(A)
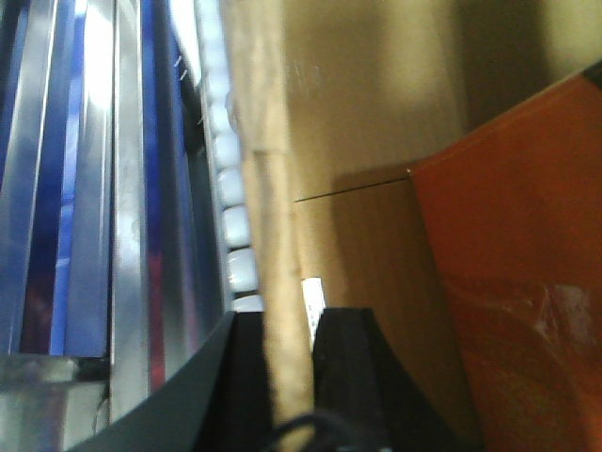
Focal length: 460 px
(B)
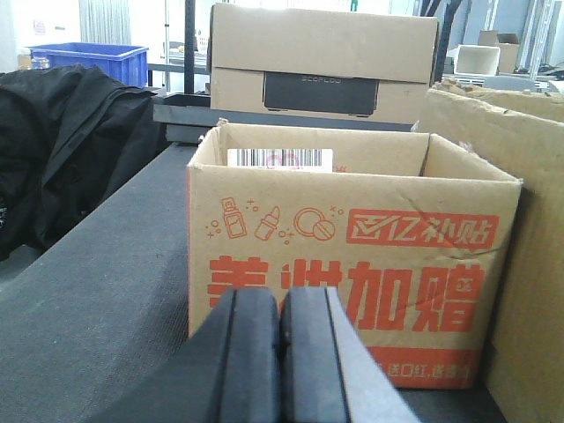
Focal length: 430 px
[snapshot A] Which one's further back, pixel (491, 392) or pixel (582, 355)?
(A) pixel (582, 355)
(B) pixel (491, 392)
B

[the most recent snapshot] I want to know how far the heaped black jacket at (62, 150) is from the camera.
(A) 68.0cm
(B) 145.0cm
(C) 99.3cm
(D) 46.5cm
C

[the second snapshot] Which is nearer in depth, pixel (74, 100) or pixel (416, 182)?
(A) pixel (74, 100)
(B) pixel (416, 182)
B

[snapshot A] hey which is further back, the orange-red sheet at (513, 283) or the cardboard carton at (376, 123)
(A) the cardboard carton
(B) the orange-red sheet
A

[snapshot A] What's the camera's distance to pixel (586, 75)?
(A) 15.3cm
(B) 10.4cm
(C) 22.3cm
A

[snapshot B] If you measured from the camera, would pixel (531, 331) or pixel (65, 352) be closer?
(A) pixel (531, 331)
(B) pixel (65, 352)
A

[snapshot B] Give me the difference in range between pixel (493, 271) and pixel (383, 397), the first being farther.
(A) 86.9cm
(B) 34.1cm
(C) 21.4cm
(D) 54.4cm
C

